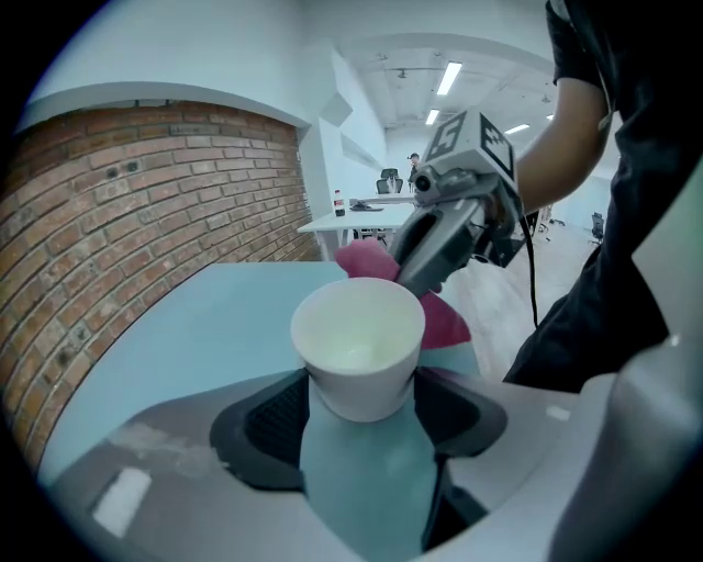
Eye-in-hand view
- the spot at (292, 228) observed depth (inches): 41
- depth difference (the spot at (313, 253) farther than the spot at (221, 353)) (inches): 45
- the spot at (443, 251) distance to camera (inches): 4
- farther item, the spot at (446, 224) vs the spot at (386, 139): spot at (386, 139)
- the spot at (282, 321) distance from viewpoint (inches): 9
